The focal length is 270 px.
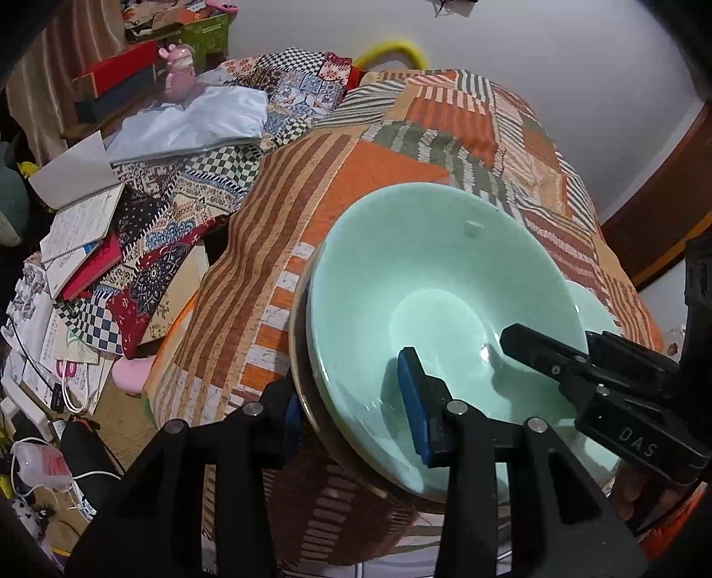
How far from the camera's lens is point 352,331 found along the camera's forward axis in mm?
120

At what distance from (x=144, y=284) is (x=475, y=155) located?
1.691 ft

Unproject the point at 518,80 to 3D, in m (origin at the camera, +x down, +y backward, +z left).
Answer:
(-1.204, -1.032, -0.938)

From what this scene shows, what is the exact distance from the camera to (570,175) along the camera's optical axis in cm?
47.5

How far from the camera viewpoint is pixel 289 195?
21.7cm

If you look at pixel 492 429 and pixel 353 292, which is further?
pixel 353 292

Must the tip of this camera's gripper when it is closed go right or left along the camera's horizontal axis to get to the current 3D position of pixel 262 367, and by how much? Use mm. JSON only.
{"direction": "left", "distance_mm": 50}

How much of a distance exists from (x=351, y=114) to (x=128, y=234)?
46.7cm

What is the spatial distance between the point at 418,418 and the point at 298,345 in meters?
0.049

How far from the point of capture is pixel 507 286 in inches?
5.87

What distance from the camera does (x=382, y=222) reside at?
0.415 ft

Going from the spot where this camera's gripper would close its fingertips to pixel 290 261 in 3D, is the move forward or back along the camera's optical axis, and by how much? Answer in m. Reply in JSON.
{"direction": "forward", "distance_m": 0.040}

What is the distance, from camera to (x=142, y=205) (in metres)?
0.392

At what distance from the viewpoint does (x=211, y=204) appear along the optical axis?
435 mm

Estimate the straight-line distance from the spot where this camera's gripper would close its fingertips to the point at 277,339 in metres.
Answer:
0.047

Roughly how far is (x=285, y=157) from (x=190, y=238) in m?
0.150

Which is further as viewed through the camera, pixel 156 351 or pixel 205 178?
pixel 205 178

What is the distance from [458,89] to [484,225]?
24.08 inches

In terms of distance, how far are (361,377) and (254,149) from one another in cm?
54.0

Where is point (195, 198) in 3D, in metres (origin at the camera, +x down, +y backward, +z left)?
(-0.164, -0.422, 0.298)

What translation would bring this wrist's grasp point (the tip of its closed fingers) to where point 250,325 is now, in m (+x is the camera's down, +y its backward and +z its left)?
(-0.013, -0.017, 0.061)

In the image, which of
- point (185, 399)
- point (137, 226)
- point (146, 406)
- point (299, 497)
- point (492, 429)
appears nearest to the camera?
point (492, 429)

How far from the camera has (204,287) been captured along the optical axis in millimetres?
220

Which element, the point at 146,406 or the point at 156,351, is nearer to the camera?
the point at 146,406

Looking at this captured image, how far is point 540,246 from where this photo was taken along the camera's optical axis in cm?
13.5

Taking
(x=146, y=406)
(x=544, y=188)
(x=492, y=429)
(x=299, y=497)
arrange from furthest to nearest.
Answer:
(x=544, y=188) → (x=146, y=406) → (x=299, y=497) → (x=492, y=429)

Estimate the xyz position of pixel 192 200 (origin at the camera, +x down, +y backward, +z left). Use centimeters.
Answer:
(-16.0, -41.9, 30.3)
